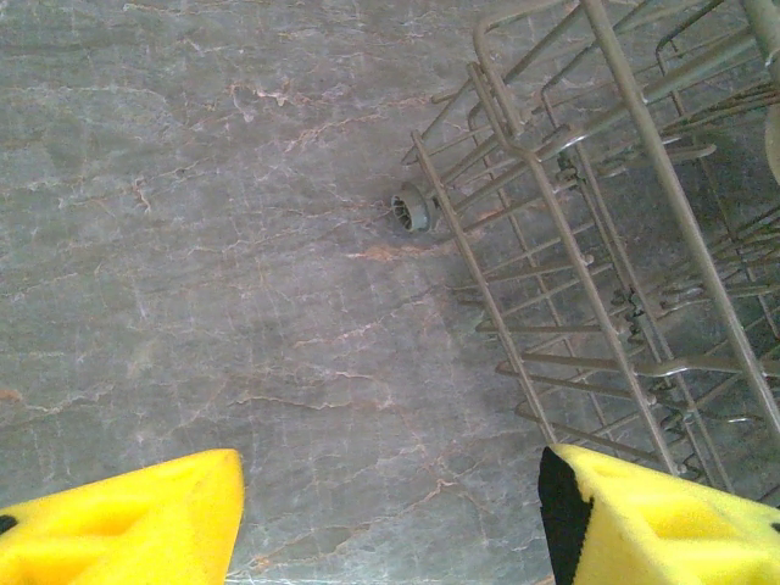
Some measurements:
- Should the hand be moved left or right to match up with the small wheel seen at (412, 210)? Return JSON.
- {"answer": "right"}
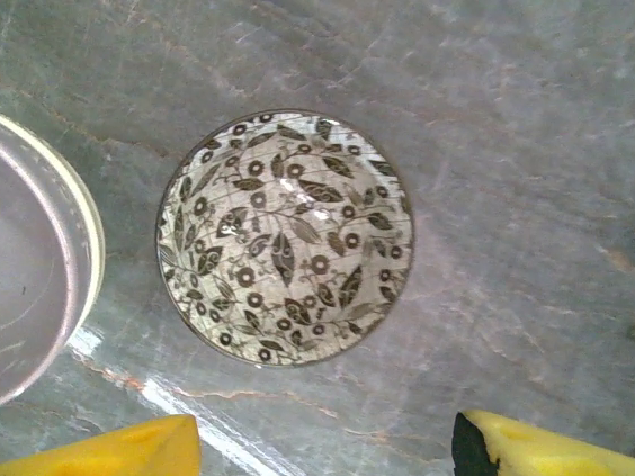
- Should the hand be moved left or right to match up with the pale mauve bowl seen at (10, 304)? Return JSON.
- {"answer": "left"}
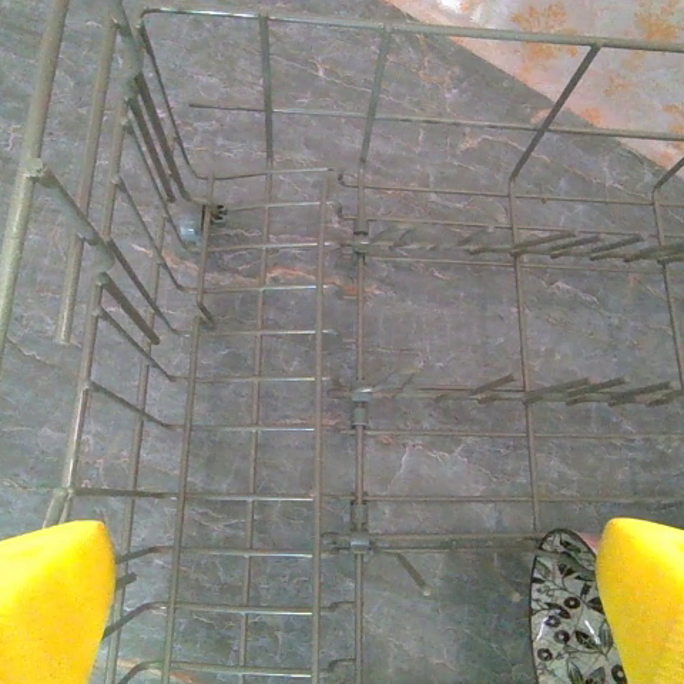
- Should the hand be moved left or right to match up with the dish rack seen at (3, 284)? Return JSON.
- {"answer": "left"}
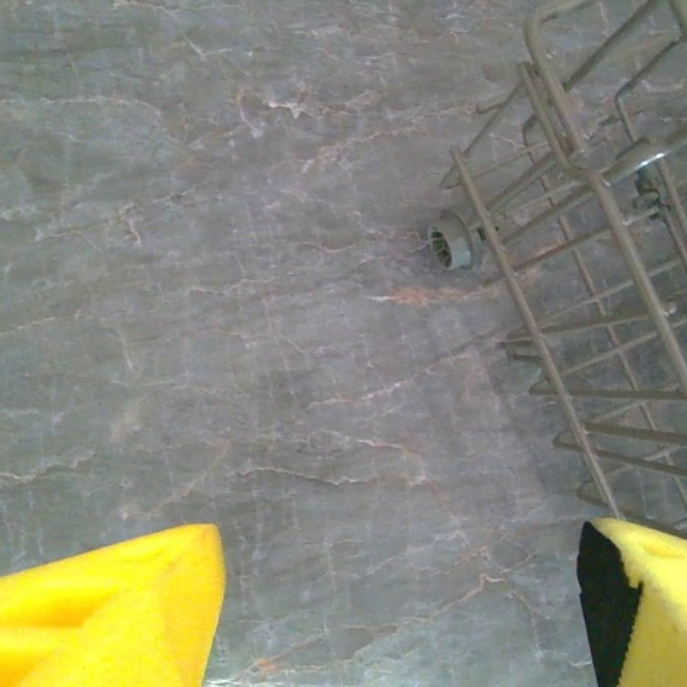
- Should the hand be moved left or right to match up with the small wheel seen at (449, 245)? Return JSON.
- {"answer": "right"}
